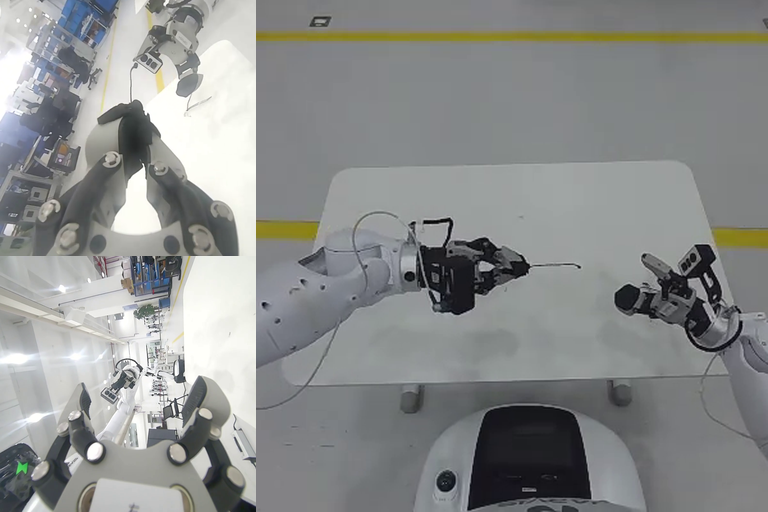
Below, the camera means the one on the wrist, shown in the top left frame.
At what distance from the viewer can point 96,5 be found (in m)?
6.575

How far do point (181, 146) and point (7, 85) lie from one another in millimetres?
7947

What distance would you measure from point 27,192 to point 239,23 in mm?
3907

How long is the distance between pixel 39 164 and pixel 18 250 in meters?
1.278

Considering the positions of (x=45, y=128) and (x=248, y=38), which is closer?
(x=248, y=38)

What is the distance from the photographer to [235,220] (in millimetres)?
313

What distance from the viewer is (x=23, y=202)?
10.276 feet

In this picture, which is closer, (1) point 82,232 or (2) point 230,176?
(1) point 82,232

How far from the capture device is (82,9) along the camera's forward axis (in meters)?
6.259

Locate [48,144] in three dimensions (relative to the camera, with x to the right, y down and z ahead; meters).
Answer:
(-1.706, 0.359, 3.847)

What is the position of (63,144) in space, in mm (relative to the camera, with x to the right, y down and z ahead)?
(-1220, 299, 3343)

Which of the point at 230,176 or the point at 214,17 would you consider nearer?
the point at 230,176

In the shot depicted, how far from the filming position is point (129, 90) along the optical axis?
264.4 cm

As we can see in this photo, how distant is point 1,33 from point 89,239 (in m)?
8.543

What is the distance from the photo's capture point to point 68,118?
4617 mm

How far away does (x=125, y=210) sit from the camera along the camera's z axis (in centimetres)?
58.4

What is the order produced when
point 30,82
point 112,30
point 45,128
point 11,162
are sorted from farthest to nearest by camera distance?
1. point 112,30
2. point 30,82
3. point 45,128
4. point 11,162

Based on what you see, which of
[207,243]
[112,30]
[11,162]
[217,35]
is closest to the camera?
[207,243]

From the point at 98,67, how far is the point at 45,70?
262.7 cm

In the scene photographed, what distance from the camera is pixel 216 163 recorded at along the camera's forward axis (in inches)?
15.13

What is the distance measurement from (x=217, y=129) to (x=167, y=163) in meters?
0.377

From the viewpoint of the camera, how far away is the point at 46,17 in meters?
6.564

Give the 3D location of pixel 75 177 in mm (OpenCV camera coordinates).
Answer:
(-872, 815, 2965)
